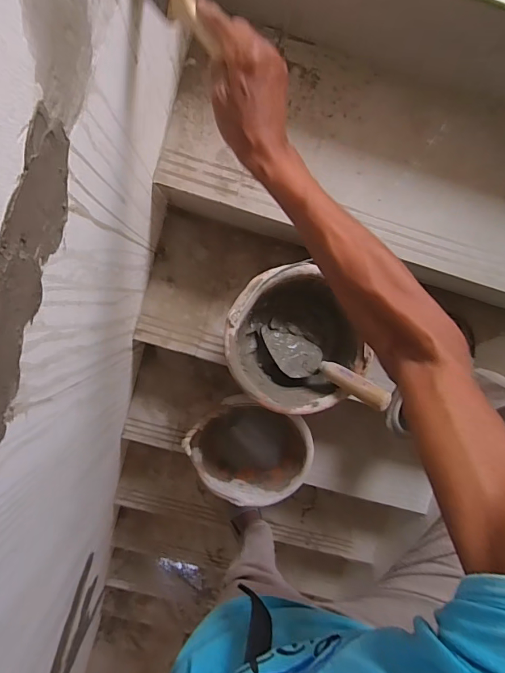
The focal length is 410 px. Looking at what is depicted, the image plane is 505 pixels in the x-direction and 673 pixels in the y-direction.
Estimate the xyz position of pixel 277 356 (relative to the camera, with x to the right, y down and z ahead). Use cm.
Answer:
(4.6, 3.6, 75.9)

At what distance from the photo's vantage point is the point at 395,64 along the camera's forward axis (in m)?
0.622

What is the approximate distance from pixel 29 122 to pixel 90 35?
116mm

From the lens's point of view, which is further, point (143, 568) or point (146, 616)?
point (146, 616)

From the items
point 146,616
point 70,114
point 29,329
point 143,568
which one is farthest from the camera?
point 146,616

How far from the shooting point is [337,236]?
1.193 ft

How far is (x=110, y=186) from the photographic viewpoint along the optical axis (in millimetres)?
470

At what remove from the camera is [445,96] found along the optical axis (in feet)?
2.053

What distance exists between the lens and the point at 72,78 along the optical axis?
1.081 ft

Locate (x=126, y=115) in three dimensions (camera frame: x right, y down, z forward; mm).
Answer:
(-143, -251, 463)

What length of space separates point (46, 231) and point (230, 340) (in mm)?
375

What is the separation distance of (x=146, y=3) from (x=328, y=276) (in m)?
0.343

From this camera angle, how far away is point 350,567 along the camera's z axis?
142.1cm

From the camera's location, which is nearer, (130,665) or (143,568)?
(143,568)

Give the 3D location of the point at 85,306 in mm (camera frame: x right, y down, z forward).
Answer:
(-206, -37, 504)

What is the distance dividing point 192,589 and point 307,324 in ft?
4.324

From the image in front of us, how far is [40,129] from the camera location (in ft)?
0.986

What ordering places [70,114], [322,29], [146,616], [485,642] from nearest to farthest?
[485,642]
[70,114]
[322,29]
[146,616]

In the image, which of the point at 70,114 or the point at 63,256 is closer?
the point at 70,114

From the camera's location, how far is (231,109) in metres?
0.362

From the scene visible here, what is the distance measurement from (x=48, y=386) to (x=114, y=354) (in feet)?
0.881

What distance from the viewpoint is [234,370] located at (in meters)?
0.688

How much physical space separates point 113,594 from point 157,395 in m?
1.281
